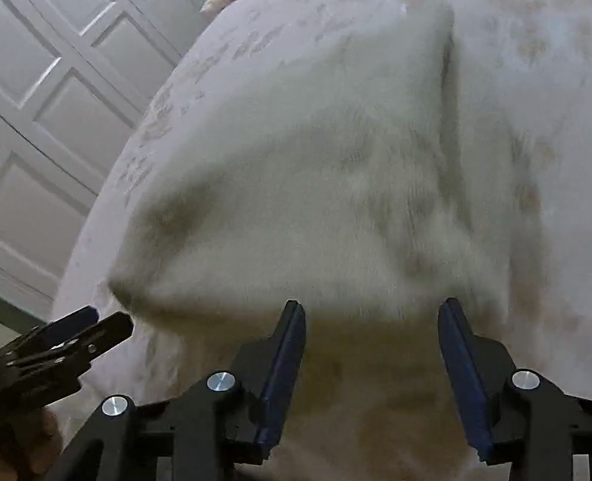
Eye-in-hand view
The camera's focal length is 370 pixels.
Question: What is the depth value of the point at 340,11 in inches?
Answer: 18.3

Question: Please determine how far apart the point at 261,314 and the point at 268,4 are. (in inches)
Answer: 29.8

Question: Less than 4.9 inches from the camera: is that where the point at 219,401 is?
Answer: yes

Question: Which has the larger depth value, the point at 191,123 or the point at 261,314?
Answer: point at 191,123

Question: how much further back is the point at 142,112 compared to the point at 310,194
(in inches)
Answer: 46.8

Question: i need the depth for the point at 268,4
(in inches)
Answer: 27.4

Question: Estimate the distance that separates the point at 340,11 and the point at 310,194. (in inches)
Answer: 16.4

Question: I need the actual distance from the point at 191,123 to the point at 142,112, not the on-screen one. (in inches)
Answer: 40.9

